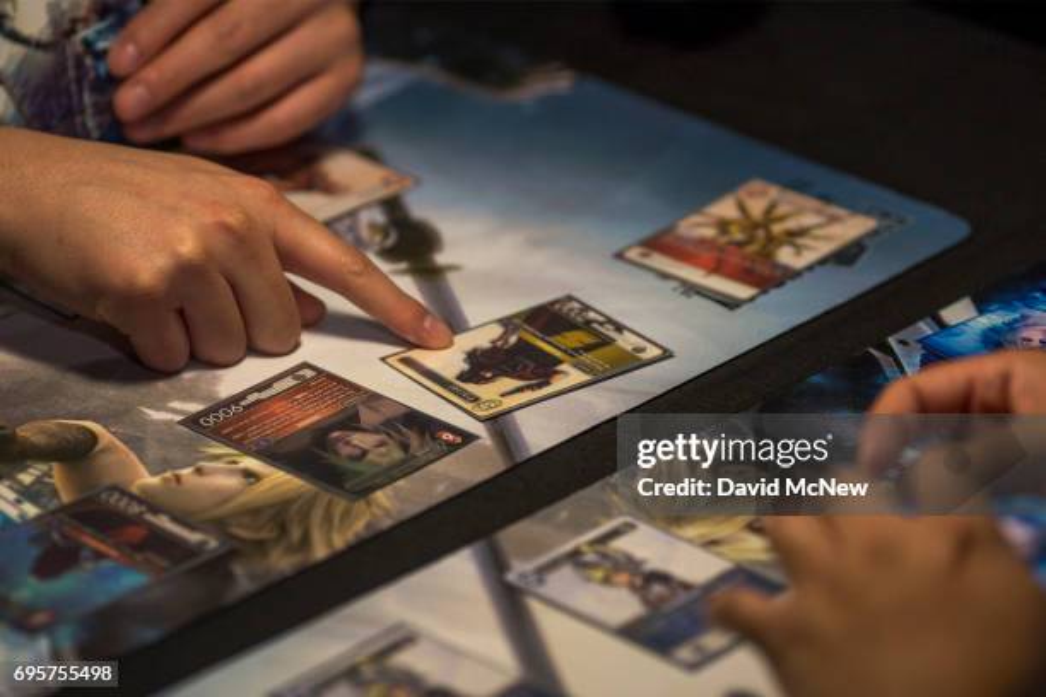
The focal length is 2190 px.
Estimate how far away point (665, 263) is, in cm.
93.1
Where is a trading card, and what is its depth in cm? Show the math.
Pixel: (329, 429)
Endpoints: (185, 419), (469, 443)
Apparent size = sqrt((469 - 185)^2 + (443 - 419)^2) = 285 px
Physical size ≈ 10.6 cm
Depth = focal length * physical size / apparent size = 2190 * 10.6 / 285 = 81.5 cm
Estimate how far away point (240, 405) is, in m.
0.834
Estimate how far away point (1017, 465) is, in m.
0.766
